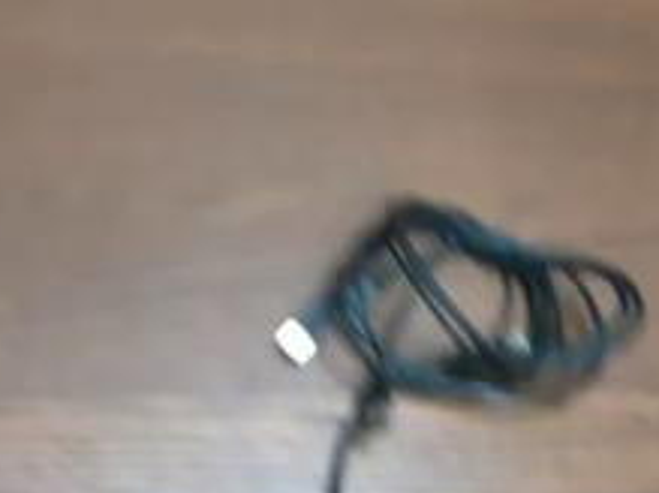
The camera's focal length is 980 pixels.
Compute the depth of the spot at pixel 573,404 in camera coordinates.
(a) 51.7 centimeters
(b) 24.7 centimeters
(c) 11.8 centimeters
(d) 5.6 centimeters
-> (a)
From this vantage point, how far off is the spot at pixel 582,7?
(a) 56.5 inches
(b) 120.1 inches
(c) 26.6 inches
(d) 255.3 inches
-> (c)
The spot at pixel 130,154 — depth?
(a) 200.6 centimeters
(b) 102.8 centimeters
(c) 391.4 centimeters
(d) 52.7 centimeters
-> (d)
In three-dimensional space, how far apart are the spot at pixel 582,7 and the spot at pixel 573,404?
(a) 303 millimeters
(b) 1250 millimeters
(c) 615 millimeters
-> (a)
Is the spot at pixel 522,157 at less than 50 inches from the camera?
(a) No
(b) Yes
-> (b)
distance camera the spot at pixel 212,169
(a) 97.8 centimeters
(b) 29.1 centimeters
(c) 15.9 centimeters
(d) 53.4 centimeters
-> (d)
